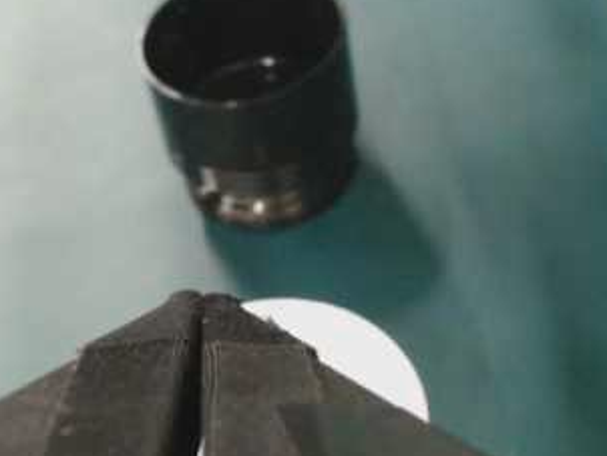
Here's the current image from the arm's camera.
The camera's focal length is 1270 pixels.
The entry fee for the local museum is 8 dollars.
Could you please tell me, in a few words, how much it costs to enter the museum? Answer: 8 dollars
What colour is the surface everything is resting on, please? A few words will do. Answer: Bluish green
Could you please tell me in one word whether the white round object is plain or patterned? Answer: Plain
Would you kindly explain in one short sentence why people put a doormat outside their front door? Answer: People use it to wipe dirt off their shoes before going inside.
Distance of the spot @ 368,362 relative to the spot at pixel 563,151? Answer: ~16.0 cm
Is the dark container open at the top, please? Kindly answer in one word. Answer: Yes
